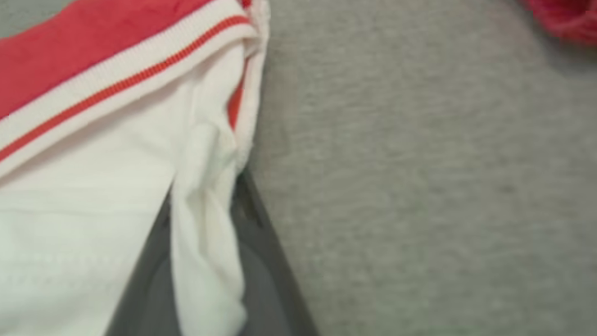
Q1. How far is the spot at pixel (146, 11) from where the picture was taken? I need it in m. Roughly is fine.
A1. 0.12 m.

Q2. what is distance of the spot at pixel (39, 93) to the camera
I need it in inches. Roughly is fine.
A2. 4 in.

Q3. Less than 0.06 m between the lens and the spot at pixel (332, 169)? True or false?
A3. False.

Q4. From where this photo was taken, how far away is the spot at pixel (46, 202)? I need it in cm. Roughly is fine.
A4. 9 cm.

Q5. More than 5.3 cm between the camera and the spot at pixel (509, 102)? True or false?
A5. True.

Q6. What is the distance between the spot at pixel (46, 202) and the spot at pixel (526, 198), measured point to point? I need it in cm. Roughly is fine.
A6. 11 cm.

